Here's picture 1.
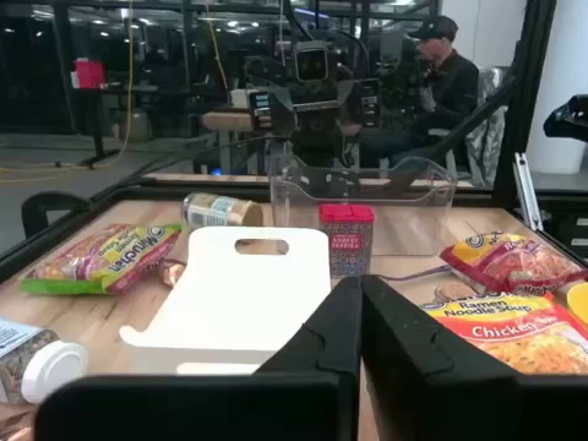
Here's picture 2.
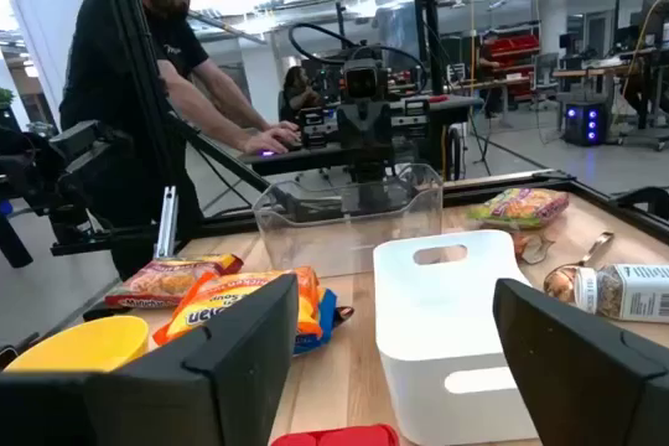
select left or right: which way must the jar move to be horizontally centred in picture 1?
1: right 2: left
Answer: 1
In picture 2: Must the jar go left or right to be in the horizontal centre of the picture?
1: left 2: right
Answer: 1
